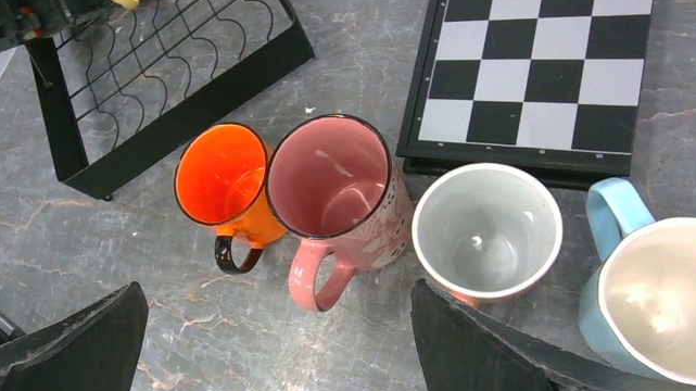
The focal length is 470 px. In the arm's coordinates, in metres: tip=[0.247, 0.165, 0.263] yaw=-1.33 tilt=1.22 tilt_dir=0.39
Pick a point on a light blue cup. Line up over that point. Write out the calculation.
Light blue cup: at (682, 293)
Where the gripper would land: (402, 350)
Offset right in the image ≈ 0.183 m
Offset up in the image ≈ 0.029 m
Image right, in the arm's axes = (cos(yaw), sin(yaw)) = (cos(-1.33), sin(-1.33)) = (0.238, -0.971)
Image up, in the arm's axes = (-sin(yaw), cos(yaw)) = (0.971, 0.238)
Move = offset right × image right + offset up × image up = 0.183 × (0.238, -0.971) + 0.029 × (0.971, 0.238) = (0.072, -0.171) m
New position = tip + move = (0.247, 0.165) + (0.072, -0.171) = (0.319, -0.006) m
Distance to move = √(0.072² + (-0.171)²) = 0.186 m
Lined up before moving (within 0.02 m)? 0.186 ≥ 0.02, so no
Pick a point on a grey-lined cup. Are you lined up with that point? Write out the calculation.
Grey-lined cup: at (486, 228)
Where the gripper would land: (402, 350)
Offset right in the image ≈ 0.073 m
Offset up in the image ≈ 0.089 m
Image right, in the arm's axes = (cos(yaw), sin(yaw)) = (cos(-1.33), sin(-1.33)) = (0.238, -0.971)
Image up, in the arm's axes = (-sin(yaw), cos(yaw)) = (0.971, 0.238)
Move = offset right × image right + offset up × image up = 0.073 × (0.238, -0.971) + 0.089 × (0.971, 0.238) = (0.104, -0.050) m
New position = tip + move = (0.247, 0.165) + (0.104, -0.050) = (0.351, 0.115) m
Distance to move = √(0.104² + (-0.050)²) = 0.115 m
Lined up (within 0.02 m)? 0.115 ≥ 0.02, so no
